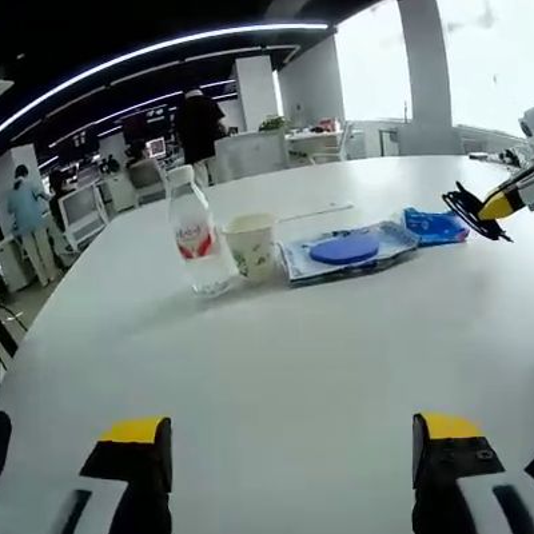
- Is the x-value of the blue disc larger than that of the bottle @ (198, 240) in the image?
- yes
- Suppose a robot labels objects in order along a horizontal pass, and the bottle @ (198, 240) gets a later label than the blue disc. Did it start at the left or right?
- right
